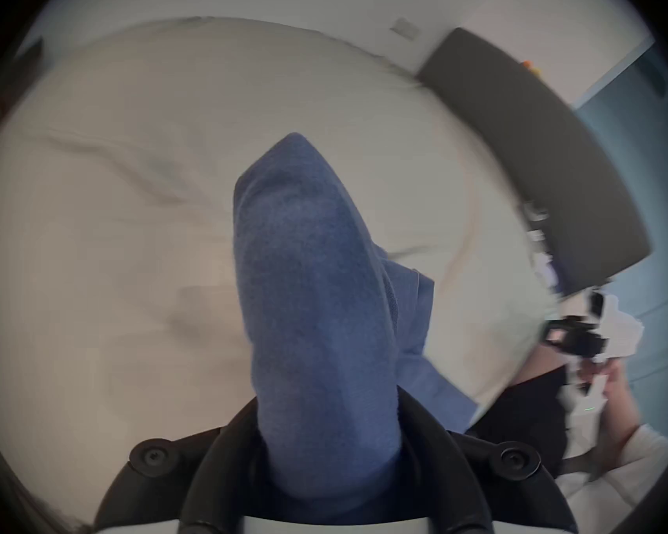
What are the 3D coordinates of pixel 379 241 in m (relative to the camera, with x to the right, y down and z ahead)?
(0.051, -0.029, 0.250)

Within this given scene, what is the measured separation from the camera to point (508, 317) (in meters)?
0.32

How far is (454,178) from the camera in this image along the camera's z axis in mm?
428

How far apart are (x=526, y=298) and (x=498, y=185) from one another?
1.412 feet

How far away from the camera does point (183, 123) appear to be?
0.21 m

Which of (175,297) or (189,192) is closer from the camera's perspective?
(175,297)

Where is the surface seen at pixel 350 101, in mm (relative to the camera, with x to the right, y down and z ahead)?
(34, -354, 392)

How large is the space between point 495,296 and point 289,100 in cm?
48.7

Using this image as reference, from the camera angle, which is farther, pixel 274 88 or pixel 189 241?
pixel 274 88

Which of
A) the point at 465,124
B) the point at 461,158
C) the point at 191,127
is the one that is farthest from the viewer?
the point at 465,124

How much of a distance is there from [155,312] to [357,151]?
0.32 metres

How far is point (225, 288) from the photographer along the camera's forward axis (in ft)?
0.54

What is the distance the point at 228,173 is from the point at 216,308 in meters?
0.14

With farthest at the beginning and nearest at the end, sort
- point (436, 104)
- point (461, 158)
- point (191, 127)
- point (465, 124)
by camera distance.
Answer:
1. point (465, 124)
2. point (436, 104)
3. point (461, 158)
4. point (191, 127)

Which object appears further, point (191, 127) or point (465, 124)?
point (465, 124)

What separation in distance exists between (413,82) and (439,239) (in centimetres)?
104.6

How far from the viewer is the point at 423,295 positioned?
0.25 m

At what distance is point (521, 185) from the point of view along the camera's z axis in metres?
0.70

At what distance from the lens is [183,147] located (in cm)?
19.5

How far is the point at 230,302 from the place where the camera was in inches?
6.44

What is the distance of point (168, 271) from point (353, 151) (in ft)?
0.95

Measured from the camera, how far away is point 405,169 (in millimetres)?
346

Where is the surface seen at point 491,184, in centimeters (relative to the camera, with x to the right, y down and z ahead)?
(49.0, -26.4, 55.9)
